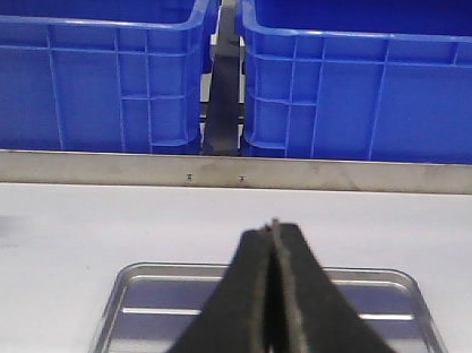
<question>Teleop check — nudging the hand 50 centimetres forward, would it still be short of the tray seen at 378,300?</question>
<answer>nope</answer>
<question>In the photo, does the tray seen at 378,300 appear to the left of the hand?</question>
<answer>nope</answer>
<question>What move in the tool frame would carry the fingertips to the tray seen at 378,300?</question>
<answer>right by 8.7 centimetres, down by 21.8 centimetres, forward by 26.3 centimetres</answer>
